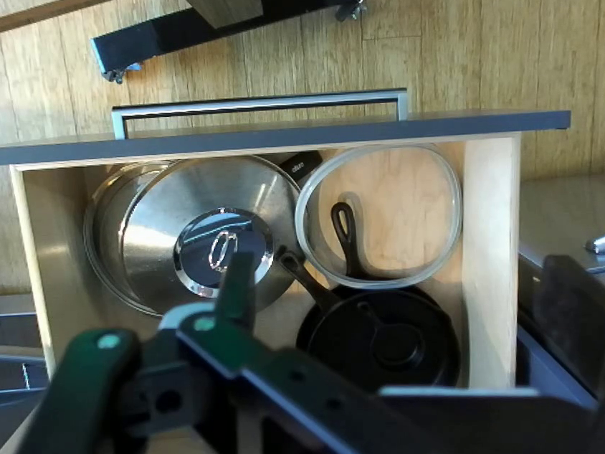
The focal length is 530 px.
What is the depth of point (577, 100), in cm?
121.5
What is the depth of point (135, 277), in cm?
77.9
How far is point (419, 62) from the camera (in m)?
1.21
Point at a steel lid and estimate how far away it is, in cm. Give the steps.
Pixel: (212, 211)
Endpoints: (122, 239), (294, 229)
Span in the image = √((294 - 122)² + (239 - 229)²) = 172 px
Real span ≈ 25.2 cm
Depth = focal length · real span / span in the image = 530 · 25.2 / 172 = 77.7 cm
